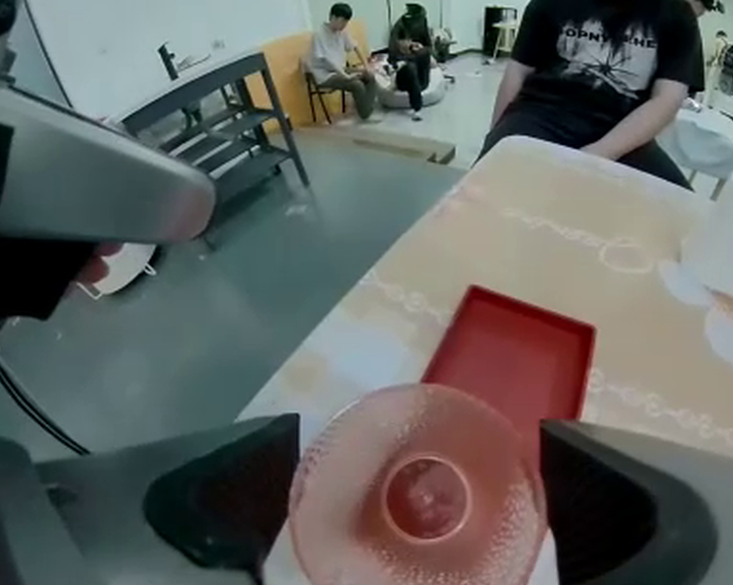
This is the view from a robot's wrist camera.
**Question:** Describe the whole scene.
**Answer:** A gripper with dark fingers holds a round, translucent pinkish object near a table with a light patterned covering and a red tray. A person in a black printed T-shirt sits at the far end of the table. Further back, two more people sit near a wall, and a dark shelf unit stands on the grey-green floor to the left.

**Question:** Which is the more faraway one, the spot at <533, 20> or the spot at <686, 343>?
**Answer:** The spot at <533, 20>.

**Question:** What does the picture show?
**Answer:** A gripper holds a round, translucent pinkish object over a table with a red tray on it, with people seated in the room beyond.

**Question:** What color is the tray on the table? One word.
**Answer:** Red

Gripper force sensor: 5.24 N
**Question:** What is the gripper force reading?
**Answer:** The gripper force reading is 5.24 N.

